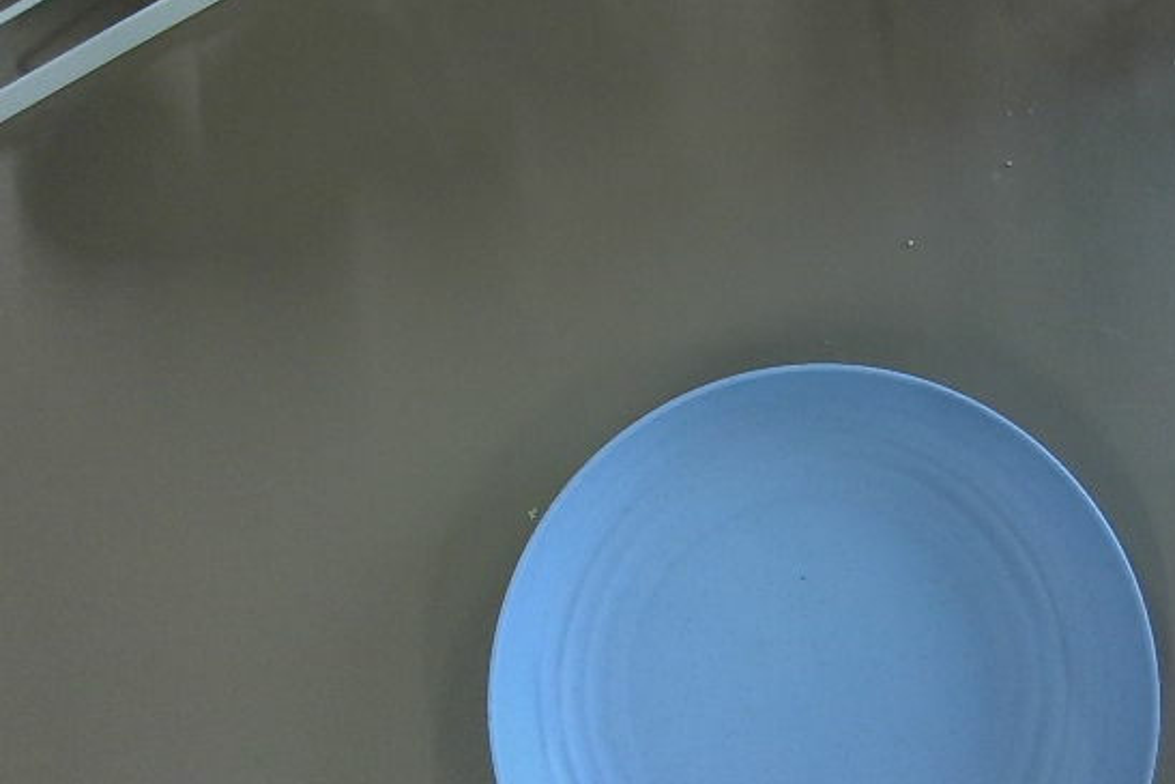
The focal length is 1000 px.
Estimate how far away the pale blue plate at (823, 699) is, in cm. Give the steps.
Real span ≈ 22.6 cm
Opposite edges: (492, 661), (1154, 661)
Span in pixels = 1154 - 492 = 662 px
Distance = focal length × real span / span in pixels = 1000 × 22.6 / 662 = 34.1 cm
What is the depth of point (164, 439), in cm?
36.1
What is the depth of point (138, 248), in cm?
36.6
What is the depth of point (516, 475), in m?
0.365
